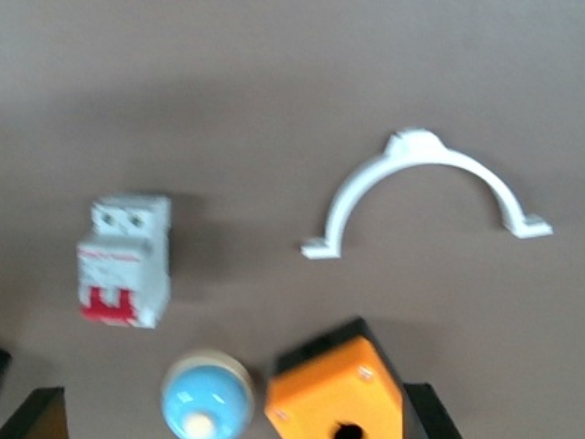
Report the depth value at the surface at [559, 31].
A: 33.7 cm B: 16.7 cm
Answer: A: 33.7 cm
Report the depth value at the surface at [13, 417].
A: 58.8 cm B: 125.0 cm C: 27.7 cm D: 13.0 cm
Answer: D: 13.0 cm
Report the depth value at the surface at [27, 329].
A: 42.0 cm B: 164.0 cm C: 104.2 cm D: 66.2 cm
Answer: A: 42.0 cm
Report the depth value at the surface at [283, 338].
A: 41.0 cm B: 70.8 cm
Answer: A: 41.0 cm
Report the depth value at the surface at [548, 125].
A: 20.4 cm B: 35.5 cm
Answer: B: 35.5 cm
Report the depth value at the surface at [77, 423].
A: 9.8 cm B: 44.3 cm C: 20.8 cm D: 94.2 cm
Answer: B: 44.3 cm
